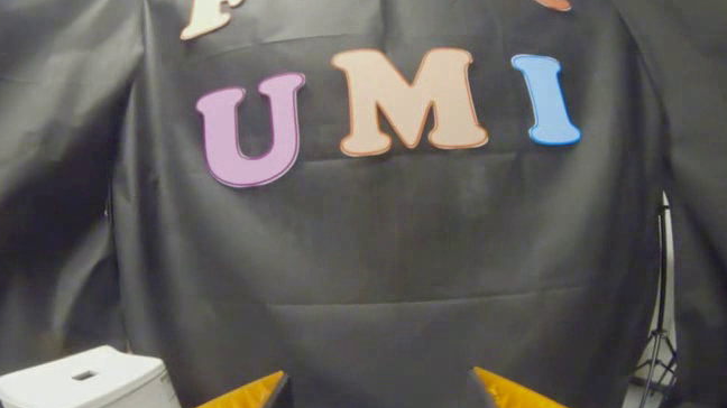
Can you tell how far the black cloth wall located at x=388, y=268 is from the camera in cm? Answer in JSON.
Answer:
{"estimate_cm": 80.9}
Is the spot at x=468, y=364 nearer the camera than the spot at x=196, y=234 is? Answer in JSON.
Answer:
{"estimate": true}
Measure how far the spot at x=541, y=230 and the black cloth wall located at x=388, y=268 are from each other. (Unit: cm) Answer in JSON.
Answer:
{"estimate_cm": 37.7}
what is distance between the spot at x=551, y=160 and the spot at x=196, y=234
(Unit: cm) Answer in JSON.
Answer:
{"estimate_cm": 93.2}
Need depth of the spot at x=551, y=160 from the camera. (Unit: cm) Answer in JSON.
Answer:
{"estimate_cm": 84.0}
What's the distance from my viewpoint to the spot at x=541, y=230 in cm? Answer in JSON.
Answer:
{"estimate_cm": 79.5}
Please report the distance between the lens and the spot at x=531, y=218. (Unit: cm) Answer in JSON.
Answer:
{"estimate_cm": 80.8}
